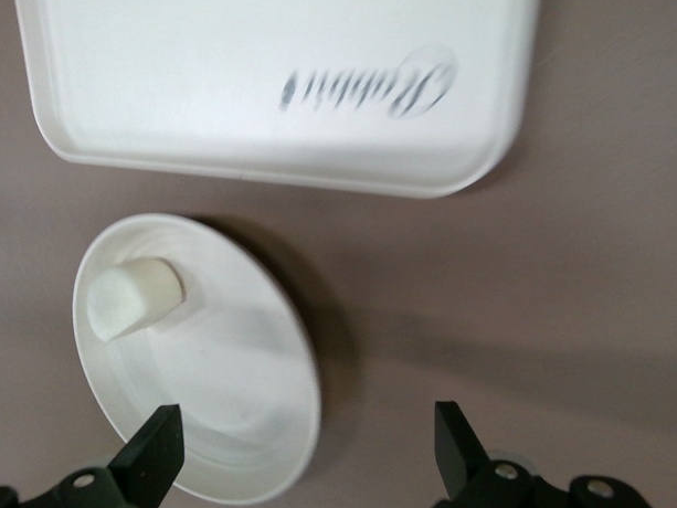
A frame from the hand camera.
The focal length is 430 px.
Work out how far the spot at pixel (232, 461) is from the camera's viewpoint. In metres, please.
=> 0.284
Work out how far the plate at (224, 385) is from the camera's viewpoint. In metres, please.
=> 0.281
Work out how far the bun at (136, 297) is from the camera's viewpoint. In metres, please.
=> 0.251
Work out how far the spot at pixel (188, 242) is from the camera's viewpoint. In metres, please.
=> 0.260
Work out how far the spot at pixel (135, 229) is from the camera's viewpoint. In metres, please.
=> 0.263
Work out how far the spot at pixel (232, 297) is from the camera's viewpoint. In metres, please.
=> 0.256
